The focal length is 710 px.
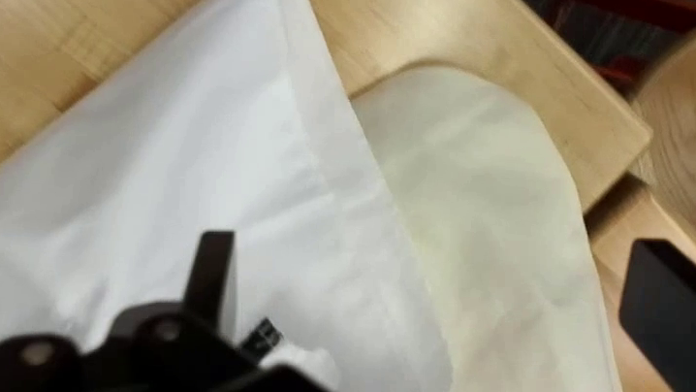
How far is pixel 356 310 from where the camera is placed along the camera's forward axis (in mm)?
332

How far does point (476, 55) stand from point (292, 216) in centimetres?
14.1

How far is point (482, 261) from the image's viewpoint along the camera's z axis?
13.38 inches

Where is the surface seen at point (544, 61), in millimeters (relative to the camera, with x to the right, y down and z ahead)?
(108, -75, 401)

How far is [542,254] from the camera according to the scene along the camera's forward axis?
35.1 centimetres

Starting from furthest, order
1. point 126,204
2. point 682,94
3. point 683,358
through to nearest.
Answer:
1. point 682,94
2. point 126,204
3. point 683,358

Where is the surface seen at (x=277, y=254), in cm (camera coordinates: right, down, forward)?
(-3.4, 2.8, 33.7)

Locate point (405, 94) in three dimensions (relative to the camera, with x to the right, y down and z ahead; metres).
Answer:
(0.029, -0.051, 0.362)

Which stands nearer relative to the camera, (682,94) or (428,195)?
(428,195)

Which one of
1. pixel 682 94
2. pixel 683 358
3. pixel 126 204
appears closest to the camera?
pixel 683 358

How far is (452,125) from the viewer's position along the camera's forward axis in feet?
1.176

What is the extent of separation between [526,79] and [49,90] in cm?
26.1

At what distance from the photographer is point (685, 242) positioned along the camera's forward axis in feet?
1.396

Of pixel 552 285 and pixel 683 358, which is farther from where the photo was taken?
pixel 552 285

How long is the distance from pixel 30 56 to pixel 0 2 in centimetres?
3.0

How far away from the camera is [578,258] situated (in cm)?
35.6

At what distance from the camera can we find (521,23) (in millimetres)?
392

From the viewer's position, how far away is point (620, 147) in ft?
1.391

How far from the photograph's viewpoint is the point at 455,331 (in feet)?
1.074

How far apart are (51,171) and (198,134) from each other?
0.255 ft

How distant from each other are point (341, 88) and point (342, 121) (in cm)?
1.7

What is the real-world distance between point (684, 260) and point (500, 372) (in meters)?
0.200
